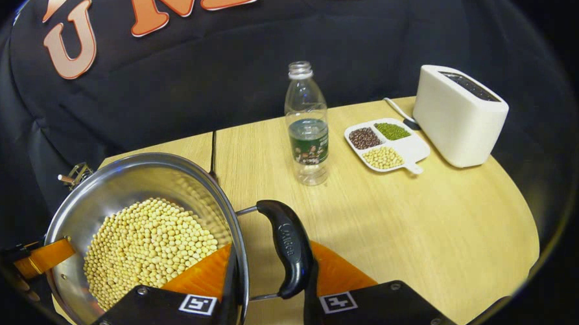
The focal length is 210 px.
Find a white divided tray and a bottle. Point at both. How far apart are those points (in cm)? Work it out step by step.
White divided tray: pixel (412, 149), depth ≈ 33.5 cm
Bottle: pixel (305, 105), depth ≈ 25.1 cm
Offset across the image ≈ 24.7 cm
Depth offset = 33.5 - 25.1 = 8.4 cm
Total distance = sqrt(offset across the image^2 + depth offset^2) = sqrt(24.7^2 + 8.4^2) = 26.1 cm
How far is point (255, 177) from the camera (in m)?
0.391
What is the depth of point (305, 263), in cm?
10.0
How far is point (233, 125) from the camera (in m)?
0.622
